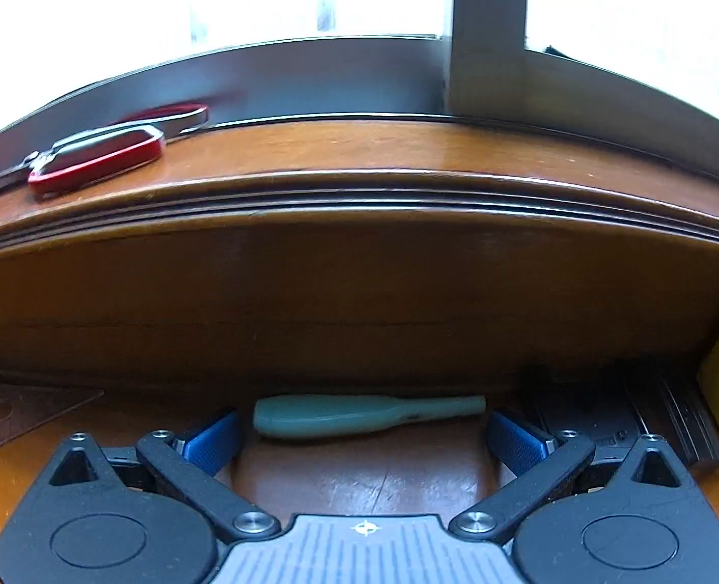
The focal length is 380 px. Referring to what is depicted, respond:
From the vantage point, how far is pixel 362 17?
21.0cm

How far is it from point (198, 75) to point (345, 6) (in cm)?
12.5

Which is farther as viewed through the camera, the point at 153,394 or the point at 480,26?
the point at 153,394

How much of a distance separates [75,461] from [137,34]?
30.1cm

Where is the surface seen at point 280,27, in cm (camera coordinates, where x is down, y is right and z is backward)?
(-18.6, -5.5, -21.5)

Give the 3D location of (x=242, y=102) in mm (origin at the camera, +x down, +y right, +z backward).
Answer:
(-92, -56, -162)

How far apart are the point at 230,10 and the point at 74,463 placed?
11.14 inches

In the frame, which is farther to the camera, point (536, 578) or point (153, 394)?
point (153, 394)

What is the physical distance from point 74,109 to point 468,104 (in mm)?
214

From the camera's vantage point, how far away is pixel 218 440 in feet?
0.364

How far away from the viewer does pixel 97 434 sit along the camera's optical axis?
134 millimetres

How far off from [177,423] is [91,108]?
0.580 ft

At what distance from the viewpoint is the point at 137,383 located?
0.510 feet

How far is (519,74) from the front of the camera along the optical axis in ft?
0.477

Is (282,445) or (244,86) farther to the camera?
(244,86)

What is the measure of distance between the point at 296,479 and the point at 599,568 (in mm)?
109

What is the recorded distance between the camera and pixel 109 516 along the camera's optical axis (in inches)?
1.98

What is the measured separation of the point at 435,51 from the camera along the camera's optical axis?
0.146 metres

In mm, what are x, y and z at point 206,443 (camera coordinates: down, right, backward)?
(45, -47, -103)

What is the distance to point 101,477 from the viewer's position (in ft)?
0.203

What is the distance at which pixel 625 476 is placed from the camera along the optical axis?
6.1cm

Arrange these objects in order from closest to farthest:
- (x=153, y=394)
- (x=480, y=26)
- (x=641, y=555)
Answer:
(x=641, y=555)
(x=480, y=26)
(x=153, y=394)

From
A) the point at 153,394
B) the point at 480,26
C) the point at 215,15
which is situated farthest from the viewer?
the point at 215,15
